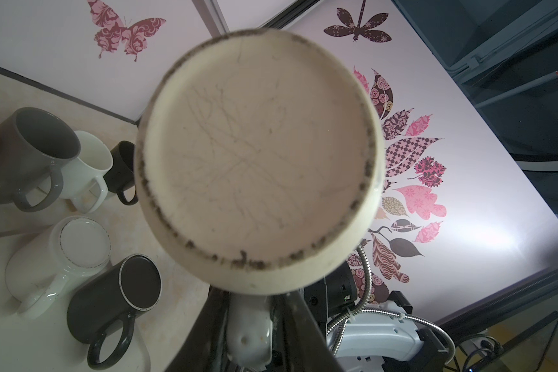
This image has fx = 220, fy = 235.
To push the handle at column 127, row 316 off the nearer of the photo's left and right edges, which side of it do I poke, left or right? Right.
If a printer prints this photo starting from its top edge, which of the white mug at column 65, row 255 or the handle gets printed first? The white mug.
Which side edge, right or left, would the white mug at column 65, row 255 leave the frame through if it took the longest horizontal path out? Right.
Gripper's leading side when heading for the handle, camera view: right or left? Left.
Reading the image line by line, starting at the top like a page of text, which of the handle or the white mug at column 65, row 255 comes earlier? The white mug.
